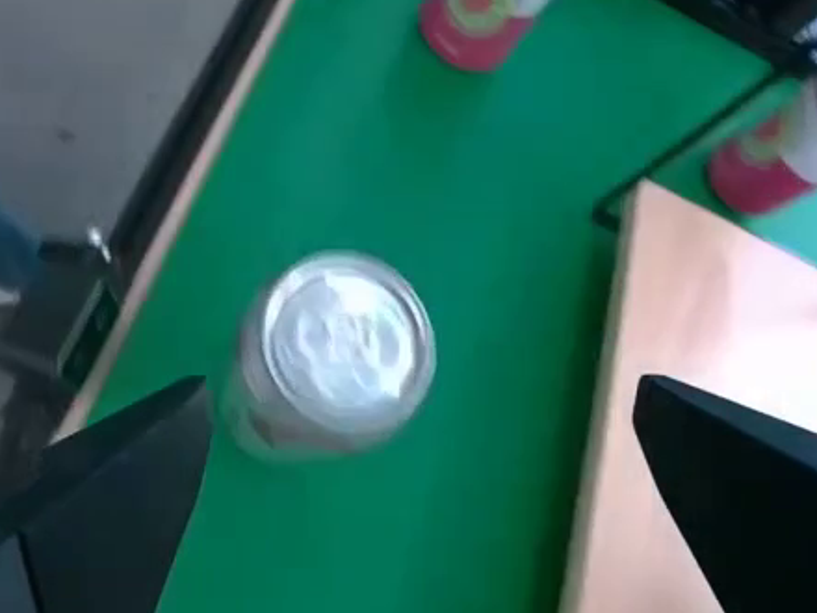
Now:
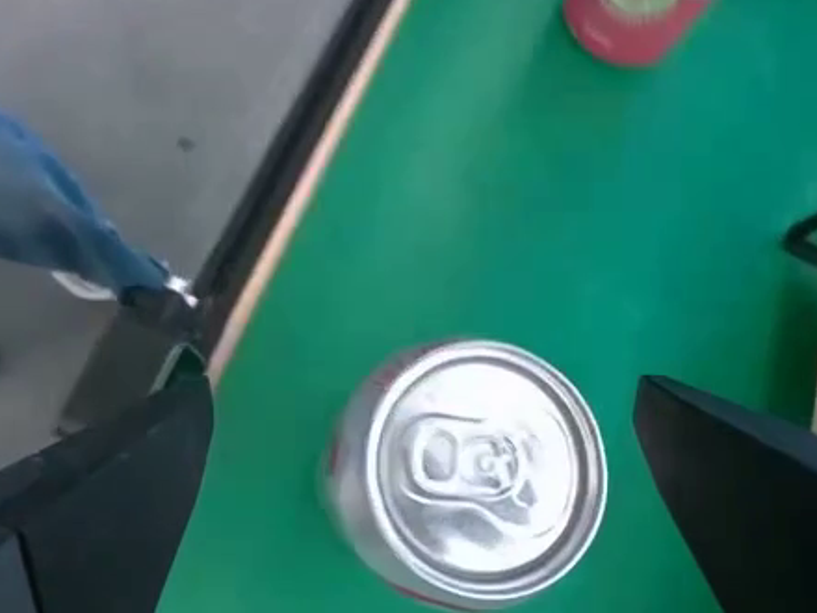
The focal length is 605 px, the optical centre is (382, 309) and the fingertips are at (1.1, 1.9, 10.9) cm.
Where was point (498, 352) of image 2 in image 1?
[358, 268]
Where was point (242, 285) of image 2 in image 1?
[145, 249]
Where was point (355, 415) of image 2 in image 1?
[253, 315]
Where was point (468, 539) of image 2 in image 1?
[338, 386]
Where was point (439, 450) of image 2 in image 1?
[315, 330]
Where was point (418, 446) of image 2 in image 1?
[300, 330]
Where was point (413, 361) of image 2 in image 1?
[294, 276]
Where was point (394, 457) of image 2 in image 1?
[283, 339]
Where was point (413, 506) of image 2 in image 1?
[298, 366]
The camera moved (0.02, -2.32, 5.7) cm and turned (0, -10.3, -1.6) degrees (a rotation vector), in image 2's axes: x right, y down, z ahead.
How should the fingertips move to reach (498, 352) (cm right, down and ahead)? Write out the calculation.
In image 1: (358, 268)
Lens distortion: small
With the camera's turn undone = (358, 268) rotated by (0, 10.3, 1.6) degrees = (468, 268)
Parallax in y = 268 − 352 = -84 px
Pixels from centre = 268 − 309 = -41 px
Depth = (focal length × move down − pixels from centre × move ahead) ÷ parallax = (605 × (-2.32) − (-41) × 5.7) ÷ (-84) = (-1403.6 − (-233.7)) ÷ (-84) = -1169.9 ÷ (-84) = 13.9 cm
Right of the camera = (x − centre x) × depth ÷ focal length = (498 − 382) × 13.9 ÷ 605 = 2.7 cm
Down from the camera = (y − centre y) × depth ÷ focal length = (352 − 309) × 13.9 ÷ 605 = 1.0 cm
From the fingertips = (right, down, depth) − fingertips = (2.7, 1.0, 13.9) − (1.1, 1.9, 10.9) = (1.6, -0.9, 3.0) cm
Is that point where the fingertips would close? no
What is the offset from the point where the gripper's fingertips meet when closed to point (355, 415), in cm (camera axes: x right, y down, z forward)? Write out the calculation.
In image 1: (253, 315)
Lens distortion: small
With the camera's turn undone = (253, 315) rotated by (0, 10.3, 1.6) degrees = (364, 313)
Parallax in y = 313 − 415 = -102 px
Pixels from centre = 313 − 309 = 4 px
Depth = (focal length × move down − pixels from centre × move ahead) ÷ parallax = (605 × (-2.32) − 4 × 5.7) ÷ (-102) = (-1403.6 − 22.8) ÷ (-102) = -1426.4 ÷ (-102) = 14.0 cm
Right of the camera = (x − centre x) × depth ÷ focal length = (355 − 382) × 14.0 ÷ 605 = -0.6 cm
Down from the camera = (y − centre y) × depth ÷ focal length = (415 − 309) × 14.0 ÷ 605 = 2.5 cm
From the fingertips = (right, down, depth) − fingertips = (-0.6, 2.5, 14.0) − (1.1, 1.9, 10.9) = (-1.7, 0.6, 3.1) cm
Is that point where the fingertips would close? no
